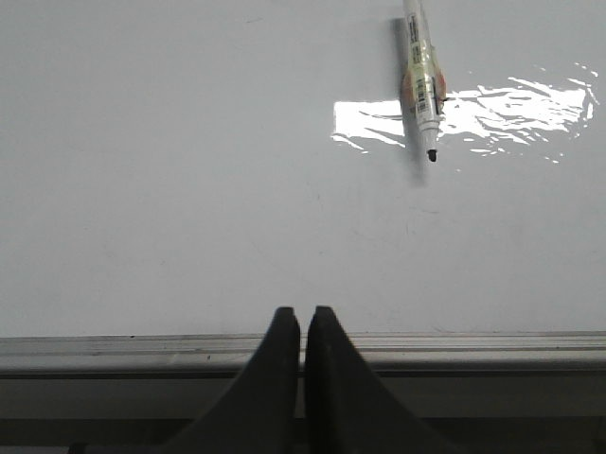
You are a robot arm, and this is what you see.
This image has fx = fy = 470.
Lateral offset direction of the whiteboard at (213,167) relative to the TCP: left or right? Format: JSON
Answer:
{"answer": "left"}
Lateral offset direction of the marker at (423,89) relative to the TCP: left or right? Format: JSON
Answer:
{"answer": "right"}
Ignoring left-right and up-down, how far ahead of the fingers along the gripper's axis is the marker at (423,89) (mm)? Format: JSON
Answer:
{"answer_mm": 224}
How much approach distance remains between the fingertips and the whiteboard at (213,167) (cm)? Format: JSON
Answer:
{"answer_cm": 21.8}
